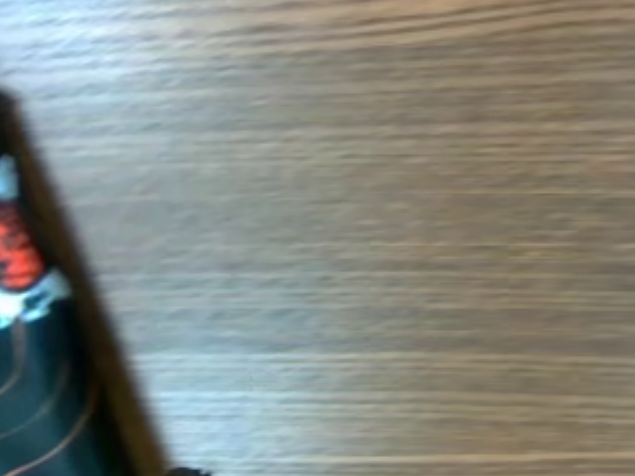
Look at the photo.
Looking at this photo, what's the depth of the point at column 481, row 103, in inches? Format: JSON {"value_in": 6.7}
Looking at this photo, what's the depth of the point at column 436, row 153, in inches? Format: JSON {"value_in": 7.0}
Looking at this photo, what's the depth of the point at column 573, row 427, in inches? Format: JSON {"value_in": 7.6}
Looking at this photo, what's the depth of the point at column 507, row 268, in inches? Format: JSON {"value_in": 7.2}
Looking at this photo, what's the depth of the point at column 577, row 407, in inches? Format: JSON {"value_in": 7.5}
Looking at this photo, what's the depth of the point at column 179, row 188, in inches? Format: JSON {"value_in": 7.8}
